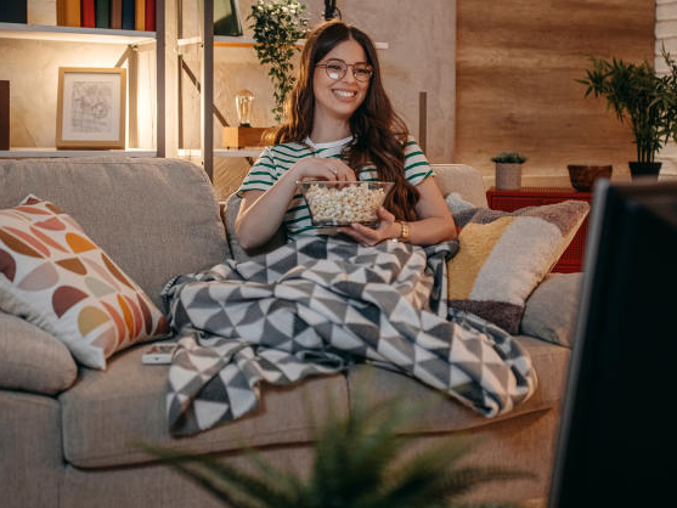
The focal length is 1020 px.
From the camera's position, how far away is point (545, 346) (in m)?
2.31

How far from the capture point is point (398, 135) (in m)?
2.74

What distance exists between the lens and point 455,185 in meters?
2.90

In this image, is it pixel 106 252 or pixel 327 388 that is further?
pixel 106 252

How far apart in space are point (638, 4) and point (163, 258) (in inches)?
117

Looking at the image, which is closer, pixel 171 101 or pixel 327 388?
pixel 327 388

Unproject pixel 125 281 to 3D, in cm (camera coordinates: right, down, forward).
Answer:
(-47, 6, 225)

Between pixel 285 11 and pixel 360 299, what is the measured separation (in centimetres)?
161

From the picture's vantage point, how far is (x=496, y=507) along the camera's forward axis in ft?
2.85

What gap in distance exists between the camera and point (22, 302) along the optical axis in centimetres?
204

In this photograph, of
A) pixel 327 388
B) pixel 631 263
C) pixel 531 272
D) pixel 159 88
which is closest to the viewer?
pixel 631 263

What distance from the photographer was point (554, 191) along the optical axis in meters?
3.82

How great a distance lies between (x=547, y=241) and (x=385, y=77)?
5.72 feet

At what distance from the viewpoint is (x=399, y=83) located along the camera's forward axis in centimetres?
406

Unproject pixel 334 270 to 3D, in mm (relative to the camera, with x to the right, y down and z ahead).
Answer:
(-8, 36, 2259)

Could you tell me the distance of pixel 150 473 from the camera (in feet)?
6.37

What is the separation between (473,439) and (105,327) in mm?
1292

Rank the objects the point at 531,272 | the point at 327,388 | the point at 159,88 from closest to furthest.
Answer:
1. the point at 327,388
2. the point at 531,272
3. the point at 159,88

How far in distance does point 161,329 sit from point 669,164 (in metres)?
2.96

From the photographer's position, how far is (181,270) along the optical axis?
2.52m

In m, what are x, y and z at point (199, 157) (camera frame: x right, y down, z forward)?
(-0.49, -0.34, 3.57)

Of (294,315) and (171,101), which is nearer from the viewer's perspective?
(294,315)

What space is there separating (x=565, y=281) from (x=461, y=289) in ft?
0.83
